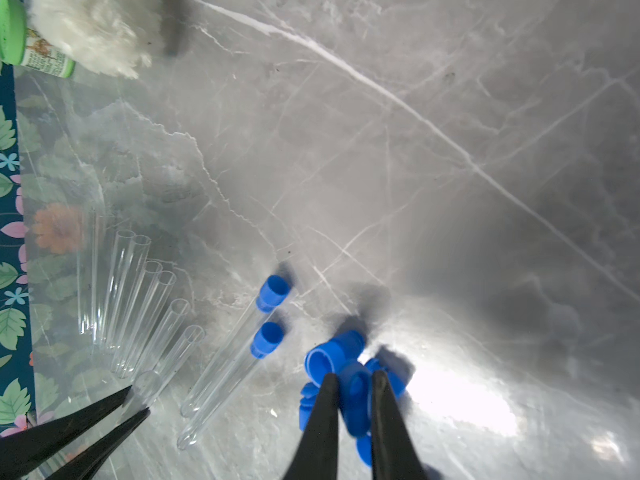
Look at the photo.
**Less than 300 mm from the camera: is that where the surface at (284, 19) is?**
Yes

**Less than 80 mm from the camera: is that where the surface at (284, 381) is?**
No

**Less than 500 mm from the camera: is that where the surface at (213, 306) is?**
Yes

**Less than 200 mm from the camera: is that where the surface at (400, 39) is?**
Yes

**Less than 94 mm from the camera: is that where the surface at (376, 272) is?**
No

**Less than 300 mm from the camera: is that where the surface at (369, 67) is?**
Yes

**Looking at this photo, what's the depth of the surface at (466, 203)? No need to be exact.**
About 110 mm

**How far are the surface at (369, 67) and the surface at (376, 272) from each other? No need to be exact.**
About 98 mm

